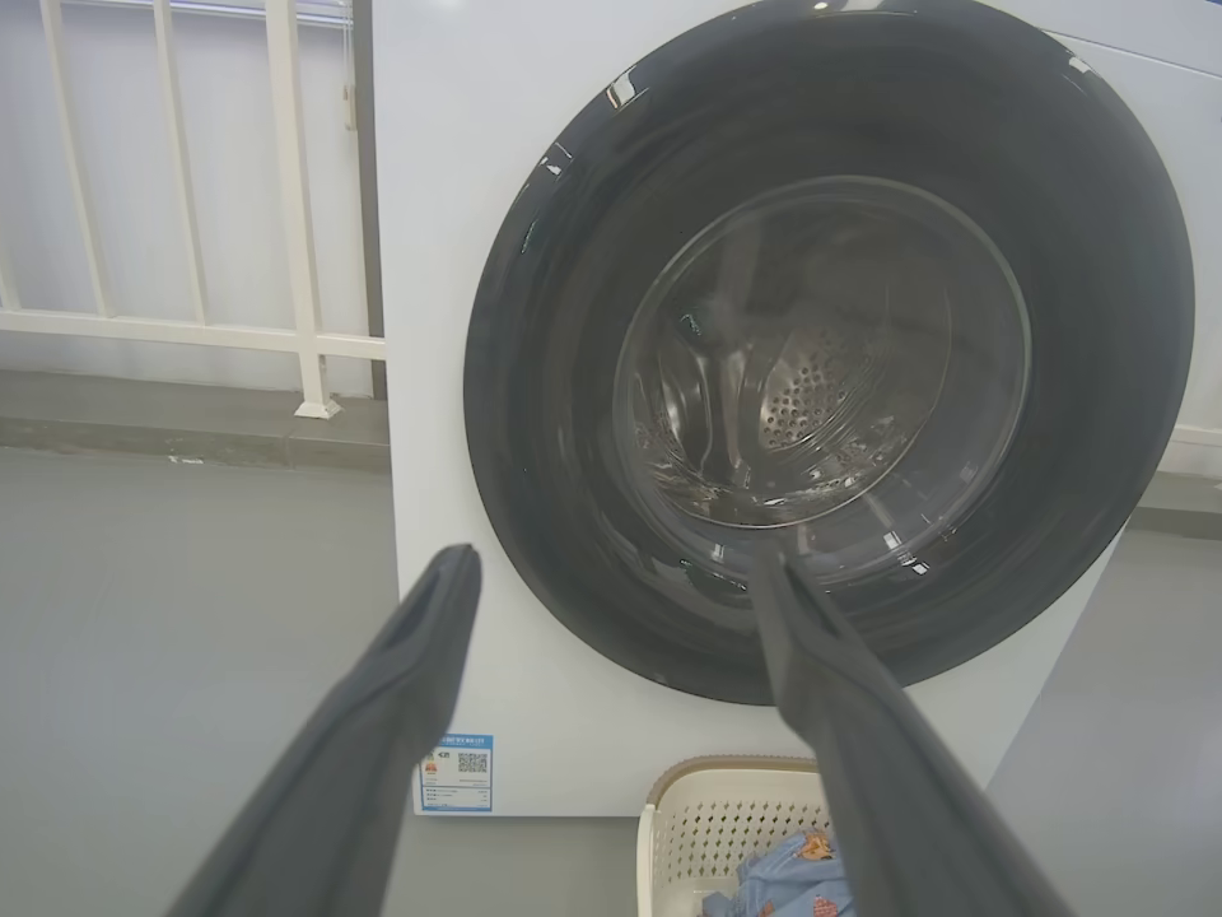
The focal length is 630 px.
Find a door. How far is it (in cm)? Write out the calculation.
Pixel: (556, 419)
Edges: (466, 352), (1189, 352)
Span in the image = 1189 - 466 = 723 px
Physical span ~ 47.3 cm
Depth = focal length * physical span / span in the image = 630 * 47.3 / 723 = 41.2 cm
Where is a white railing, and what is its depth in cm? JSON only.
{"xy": [74, 320], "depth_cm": 124.2}
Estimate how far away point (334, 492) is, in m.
1.233
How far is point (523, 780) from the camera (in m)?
0.599
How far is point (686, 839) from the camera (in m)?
0.583
